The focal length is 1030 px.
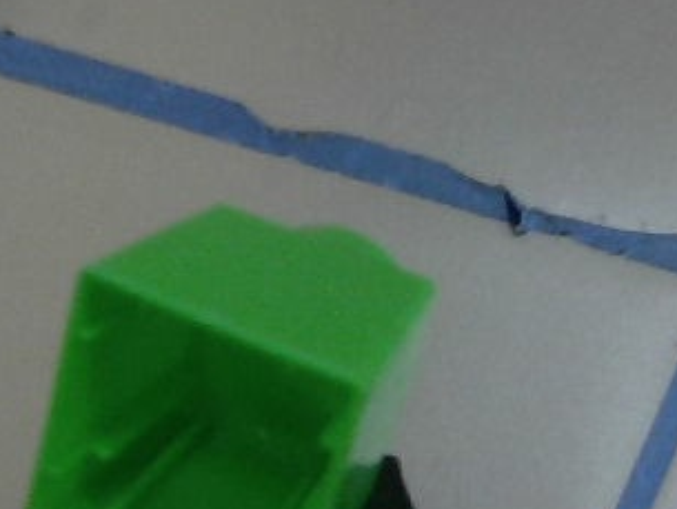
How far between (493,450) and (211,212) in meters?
0.114

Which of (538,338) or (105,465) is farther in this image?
(538,338)

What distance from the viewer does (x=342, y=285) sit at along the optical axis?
215 mm

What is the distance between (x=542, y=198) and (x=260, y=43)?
82 millimetres

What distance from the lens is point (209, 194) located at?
0.247 m

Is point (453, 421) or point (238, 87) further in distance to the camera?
point (453, 421)

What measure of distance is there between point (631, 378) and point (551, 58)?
0.090 m

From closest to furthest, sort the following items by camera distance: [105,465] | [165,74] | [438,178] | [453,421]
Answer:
[105,465], [165,74], [438,178], [453,421]

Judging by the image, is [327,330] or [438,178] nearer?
[327,330]

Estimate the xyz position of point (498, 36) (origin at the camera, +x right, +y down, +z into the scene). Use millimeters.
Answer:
(38, -52, 247)

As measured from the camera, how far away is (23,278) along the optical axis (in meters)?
0.245

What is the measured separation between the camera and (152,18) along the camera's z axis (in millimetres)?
230

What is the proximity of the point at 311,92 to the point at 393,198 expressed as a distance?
3.4cm

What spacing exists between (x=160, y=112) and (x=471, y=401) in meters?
0.112

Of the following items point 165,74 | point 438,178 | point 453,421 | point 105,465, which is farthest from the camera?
point 453,421

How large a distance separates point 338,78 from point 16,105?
0.250 ft

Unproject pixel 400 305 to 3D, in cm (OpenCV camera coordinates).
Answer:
(1.4, 1.1, 23.8)

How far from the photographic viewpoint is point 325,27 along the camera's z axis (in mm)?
239

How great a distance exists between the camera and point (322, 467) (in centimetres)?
14.8

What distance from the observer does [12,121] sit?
0.232 m

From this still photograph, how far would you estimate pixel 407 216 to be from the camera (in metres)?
0.258

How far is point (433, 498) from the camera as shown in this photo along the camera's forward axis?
0.937 feet

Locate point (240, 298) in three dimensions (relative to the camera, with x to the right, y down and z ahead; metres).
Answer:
(-0.015, 0.007, 0.160)
